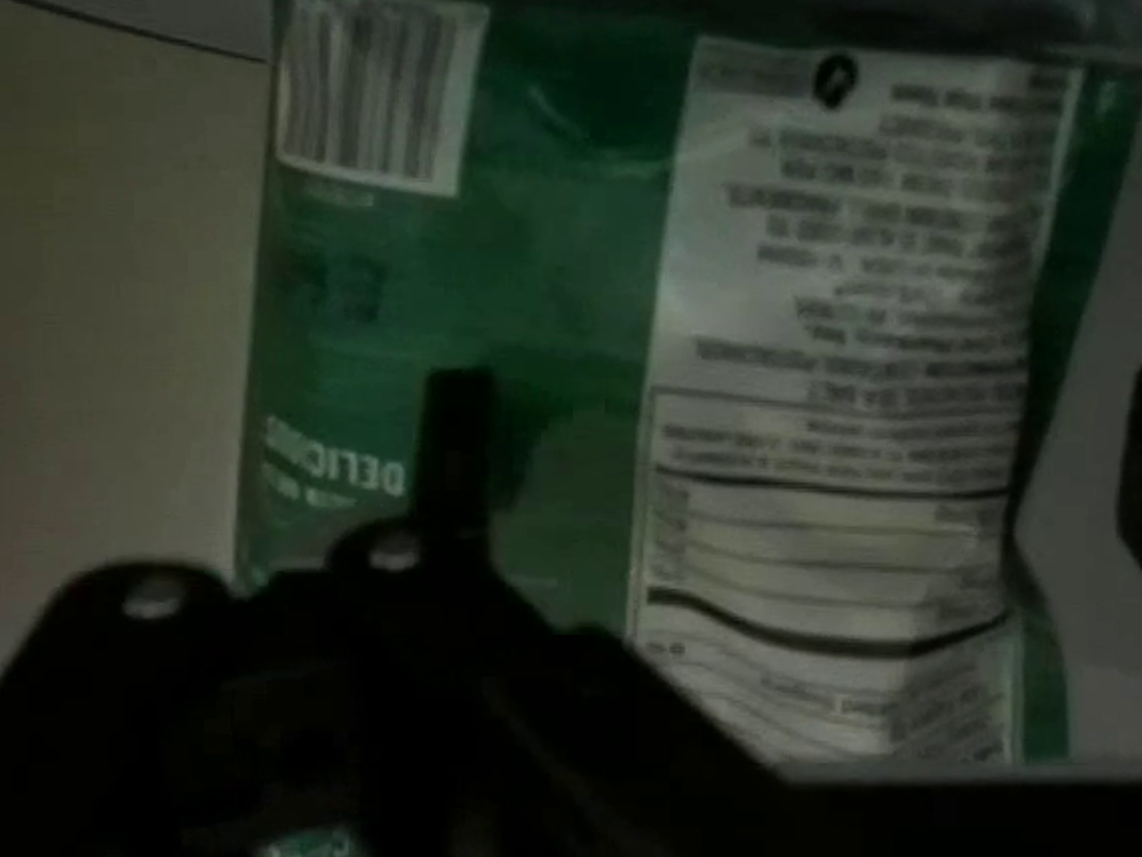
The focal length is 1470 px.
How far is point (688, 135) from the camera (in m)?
0.153
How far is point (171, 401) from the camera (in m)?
0.410
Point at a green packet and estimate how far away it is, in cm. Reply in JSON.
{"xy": [742, 225], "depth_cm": 15.4}
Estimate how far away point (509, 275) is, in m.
0.161
